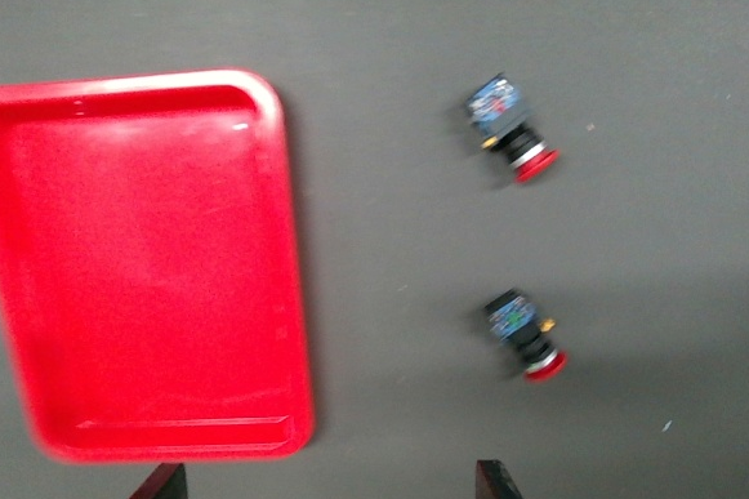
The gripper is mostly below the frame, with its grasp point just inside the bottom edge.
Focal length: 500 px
(1) How far ahead of the fingertips is the red tray at x=133, y=204, measured along the gripper's pointing direction? No need to be exact.
Solution: About 11in
(2) Work out how much the end effector should move sideways and vertically to point at the red tray at x=133, y=204. No need to be exact.
Solution: 7in left, 5in up
